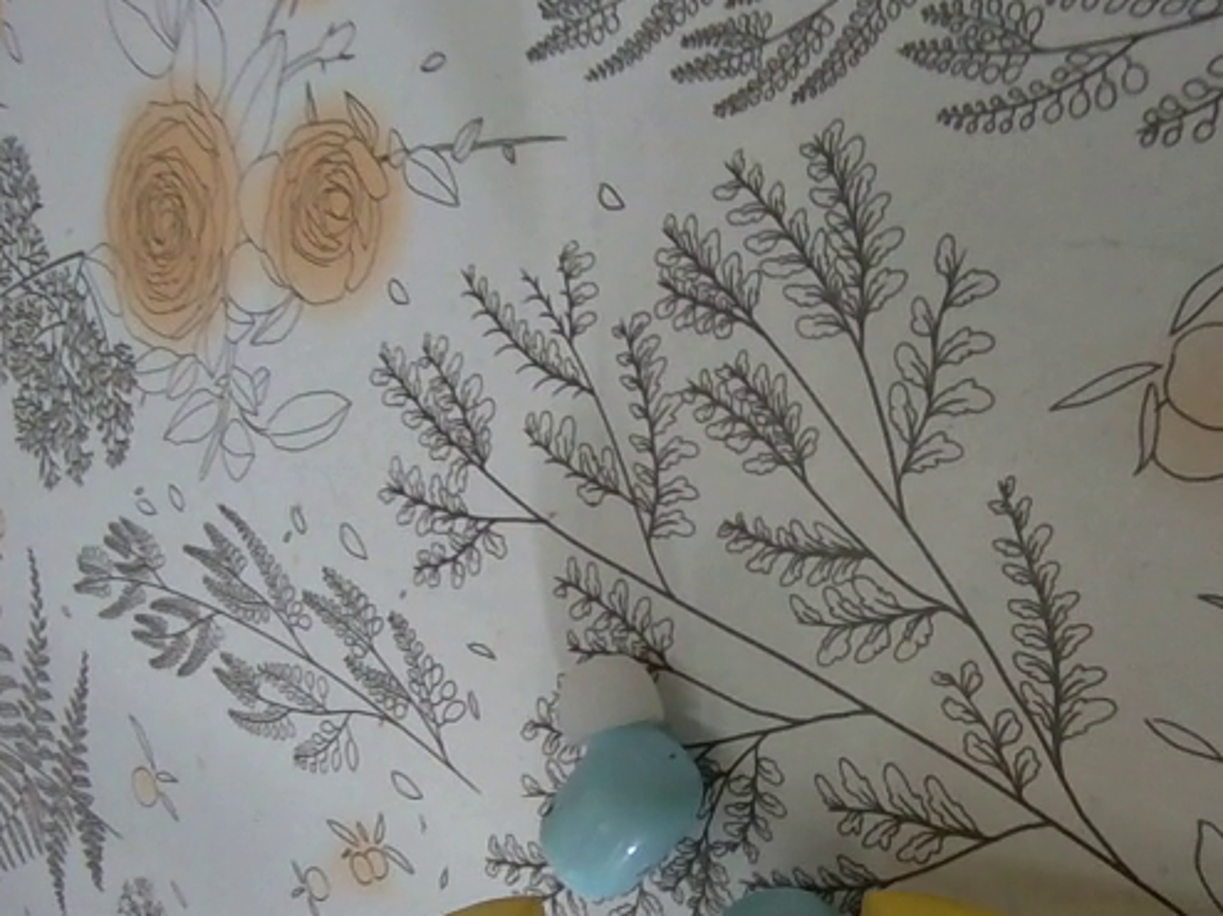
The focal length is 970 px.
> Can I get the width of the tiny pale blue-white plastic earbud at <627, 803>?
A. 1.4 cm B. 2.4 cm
A
